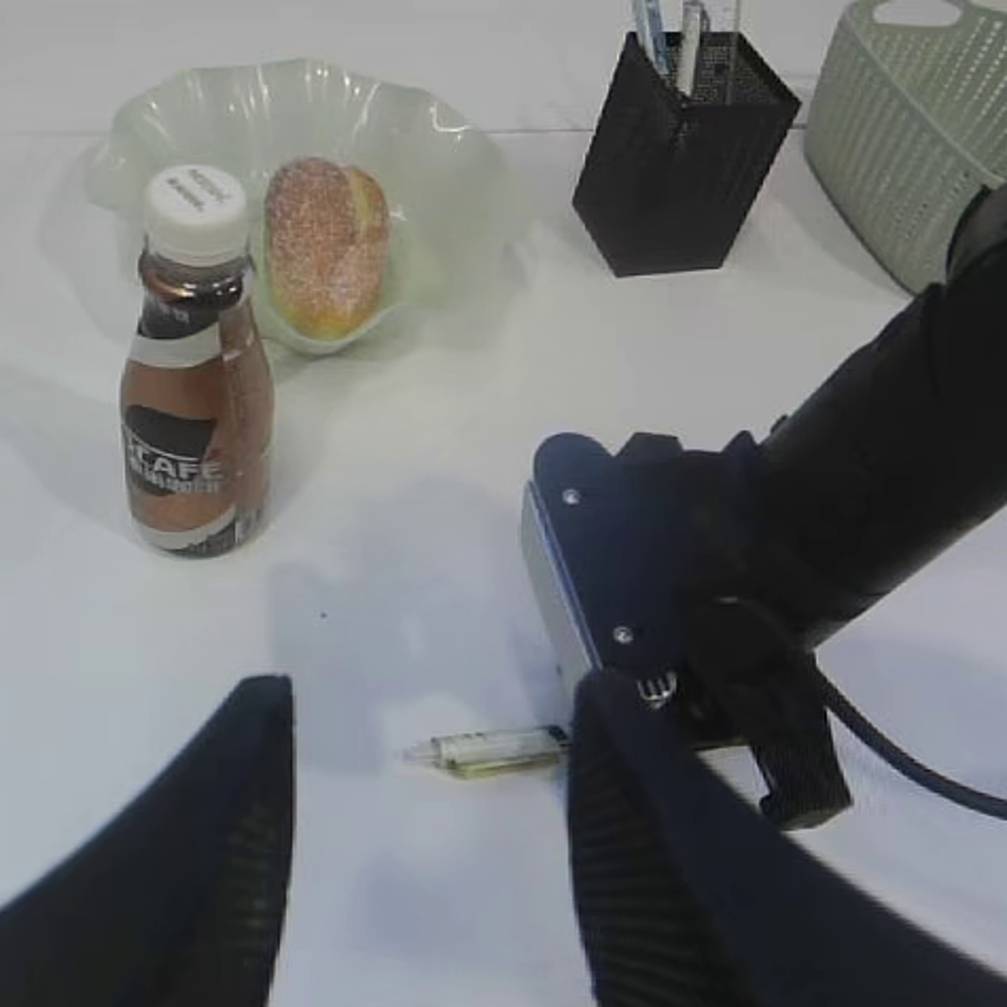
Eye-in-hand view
1. Give me the longest visible dimension of the bread.
89mm
2. Before I pick it up, is the bread wider than 27mm?
yes
3. Which lies at a shorter distance from the camera: the bread or the pen?
the pen
